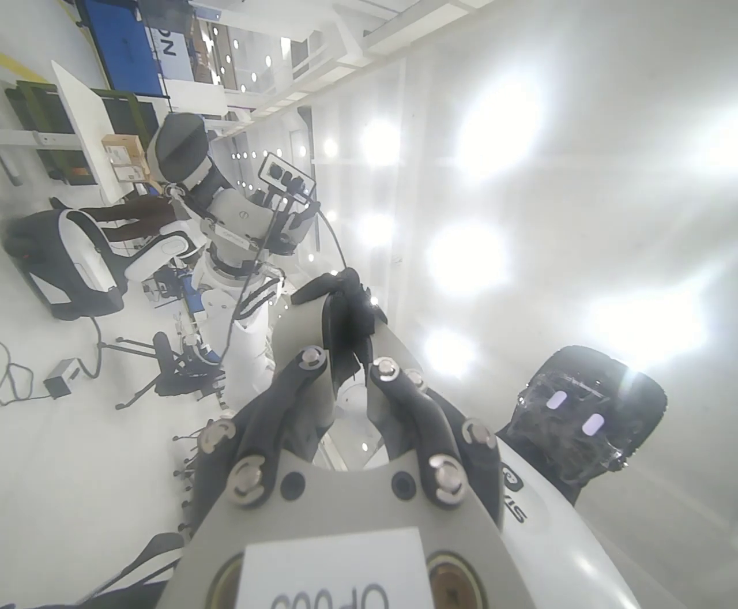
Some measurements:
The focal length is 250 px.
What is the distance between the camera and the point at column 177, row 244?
79.4 inches, roughly.

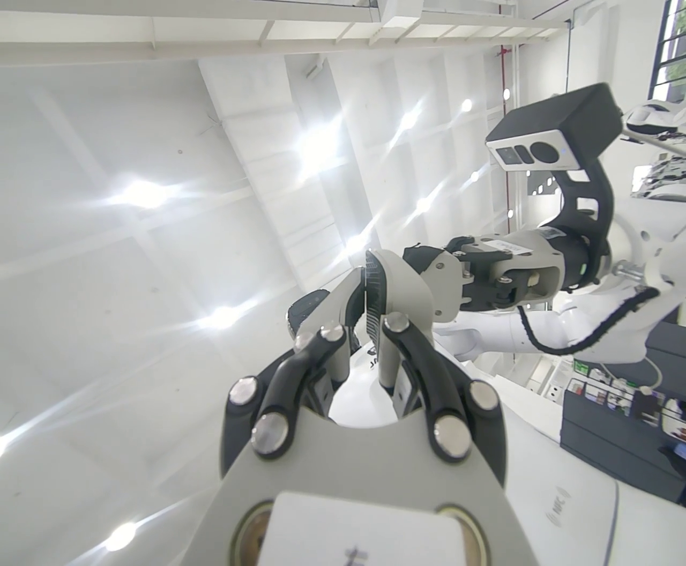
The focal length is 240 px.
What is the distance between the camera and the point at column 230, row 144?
138.2 inches, roughly.

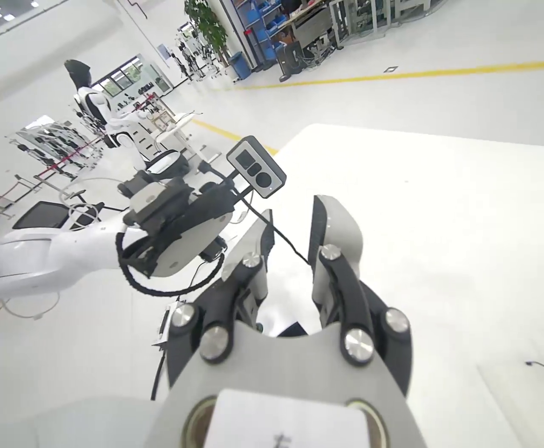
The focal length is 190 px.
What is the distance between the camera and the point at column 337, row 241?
4.0 inches, roughly.

